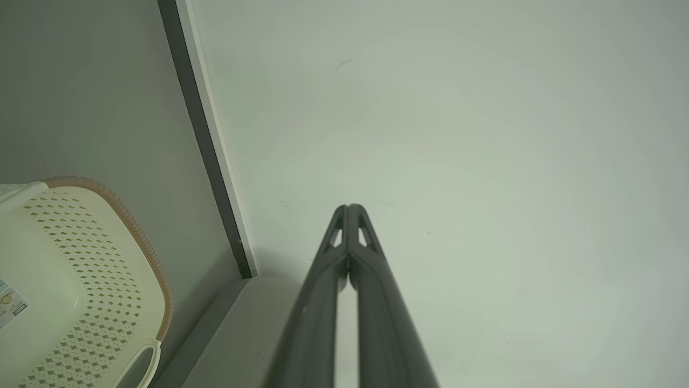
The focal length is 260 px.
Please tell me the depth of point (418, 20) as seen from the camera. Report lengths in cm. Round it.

~34 cm

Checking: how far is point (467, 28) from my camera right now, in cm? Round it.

~33 cm

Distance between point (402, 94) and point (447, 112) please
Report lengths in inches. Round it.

~3 in

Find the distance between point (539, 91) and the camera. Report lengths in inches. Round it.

~14 in

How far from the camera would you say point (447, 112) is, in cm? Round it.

~37 cm

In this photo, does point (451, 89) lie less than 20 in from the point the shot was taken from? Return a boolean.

true

